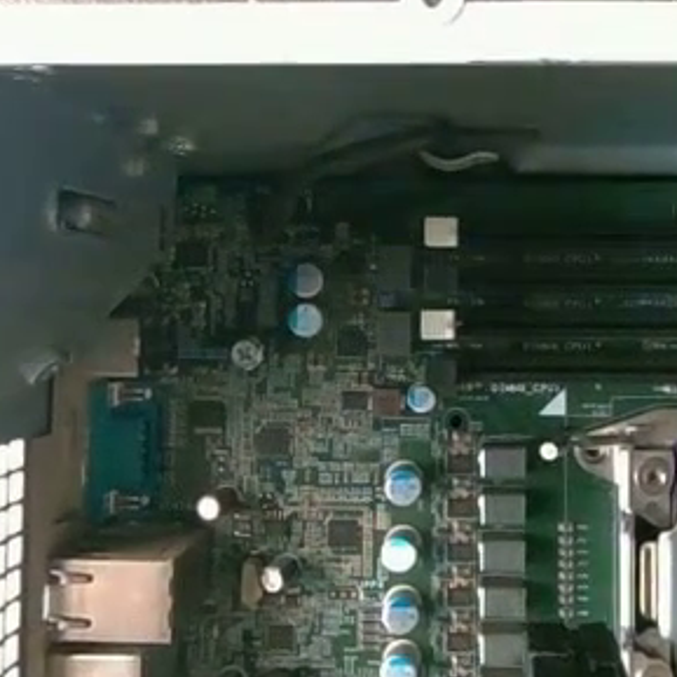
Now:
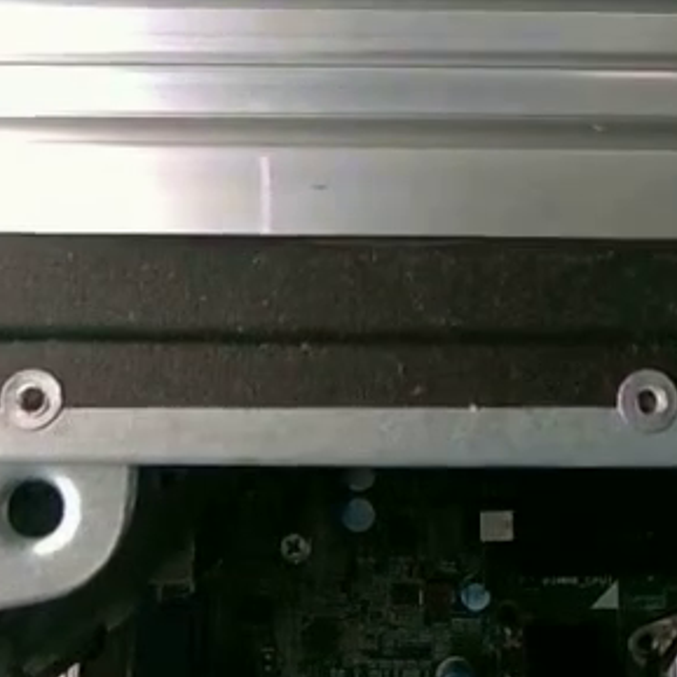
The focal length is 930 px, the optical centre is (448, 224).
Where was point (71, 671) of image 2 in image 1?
[14, 445]
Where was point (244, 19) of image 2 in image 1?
out of view
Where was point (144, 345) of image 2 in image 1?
out of view
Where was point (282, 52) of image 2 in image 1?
out of view
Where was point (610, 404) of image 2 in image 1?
out of view
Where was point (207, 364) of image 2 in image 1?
out of view
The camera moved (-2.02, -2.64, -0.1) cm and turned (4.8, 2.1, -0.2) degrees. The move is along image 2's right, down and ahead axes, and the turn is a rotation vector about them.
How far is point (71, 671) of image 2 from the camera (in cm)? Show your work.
Match in image 1: (14, 445)
Lens distortion: small
Corrected for the turn = (14, 445) rotated by (-4.8, -2.1, 0.2) degrees = (-40, 532)
Disparity in y = 532 - 671 = -139 px
Pixels from centre = 532 - 224 = 308 px
Depth = (focal length * move down - pixels from centre * move ahead) / disparity = (930 * (-2.64) - 308 * (-0.1)) / (-139) = (-2455.2 - (-30.8)) / (-139) = -2424.4 / (-139) = 17.4 cm
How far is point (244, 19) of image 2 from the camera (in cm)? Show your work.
Match in image 1: out of view, so can't triangulate
Estimated depth ≈ 25.9 cm
